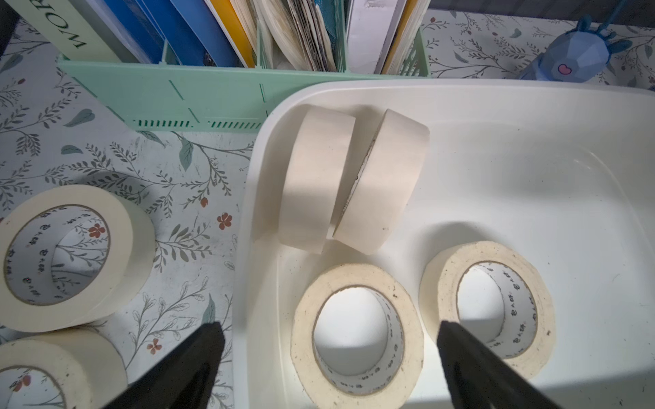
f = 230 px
The art tape seen at <380, 388> sideways from the fingers: how far? Give it in mm.
45 millimeters right
If we only count the gripper's forward direction, how far is the art tape seen at <380, 388> from the fingertips? Give it in mm.
43 millimeters
Say whether the arm needs to shift left or right to align with the roll seen at <78, 236>.
left
in the cam frame, jaws up or down toward the art tape seen at <380, 388>
down
